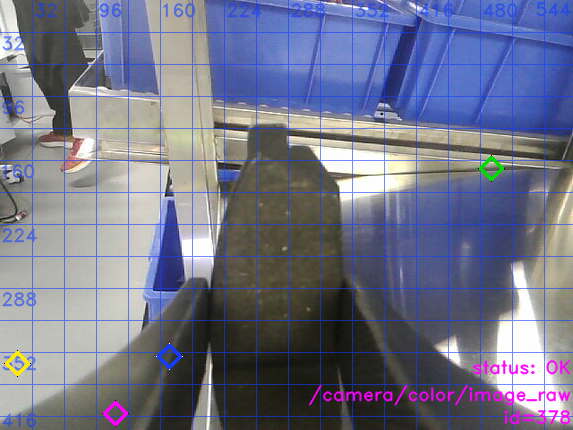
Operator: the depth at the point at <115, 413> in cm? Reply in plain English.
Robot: Relative to the camera, the point at <115, 413> sits at a depth of 6.0 centimetres.
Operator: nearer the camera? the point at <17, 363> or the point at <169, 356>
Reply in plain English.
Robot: From the camera's viewpoint, the closer of the point at <17, 363> and the point at <169, 356> is the point at <169, 356>.
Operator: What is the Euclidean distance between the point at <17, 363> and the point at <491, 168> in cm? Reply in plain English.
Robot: The straight-line distance between the point at <17, 363> and the point at <491, 168> is 132.3 centimetres.
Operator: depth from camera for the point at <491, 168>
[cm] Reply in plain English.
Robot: Looking through the camera, the point at <491, 168> is about 69.4 centimetres away.
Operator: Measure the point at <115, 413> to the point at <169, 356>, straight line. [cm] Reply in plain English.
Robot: The straight-line distance between the point at <115, 413> and the point at <169, 356> is 1.9 centimetres.
